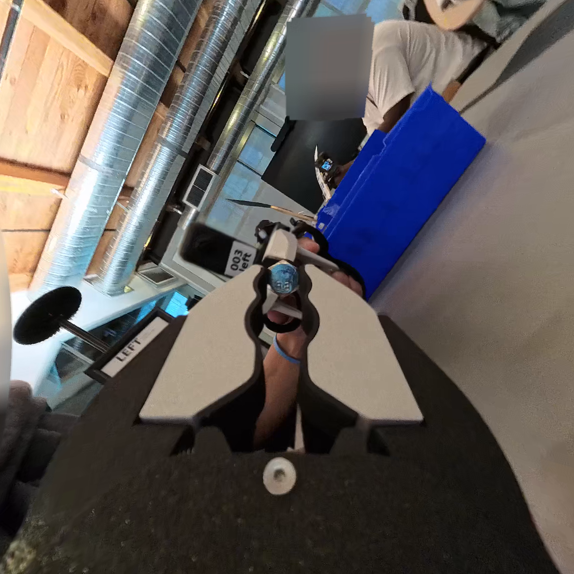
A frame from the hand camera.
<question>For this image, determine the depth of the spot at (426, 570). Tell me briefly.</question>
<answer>The spot at (426, 570) appears at a camera distance of 3.9 cm.</answer>
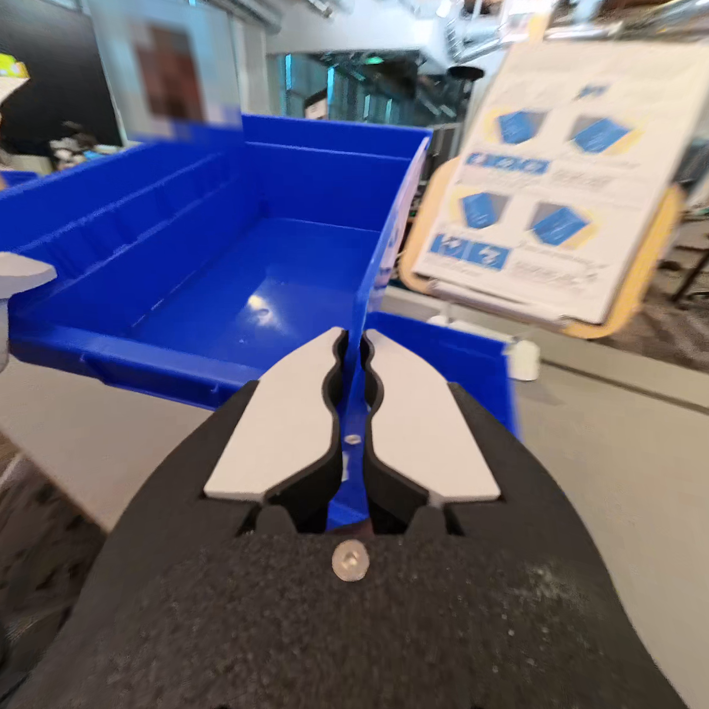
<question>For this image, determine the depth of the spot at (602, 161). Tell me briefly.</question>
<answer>The spot at (602, 161) appears at a camera distance of 43.1 cm.</answer>
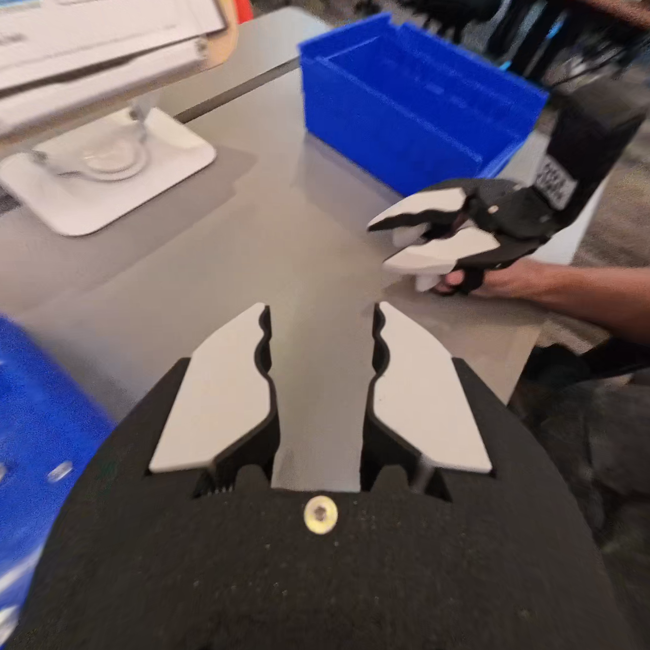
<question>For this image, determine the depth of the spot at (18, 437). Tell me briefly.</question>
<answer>The spot at (18, 437) appears at a camera distance of 23.0 cm.</answer>
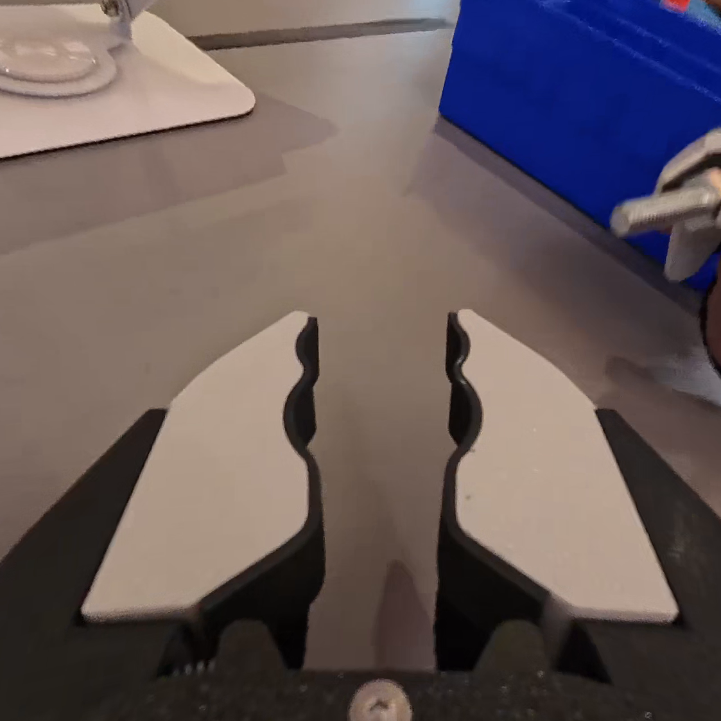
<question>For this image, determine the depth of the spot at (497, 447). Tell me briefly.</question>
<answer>The spot at (497, 447) appears at a camera distance of 8.4 cm.</answer>
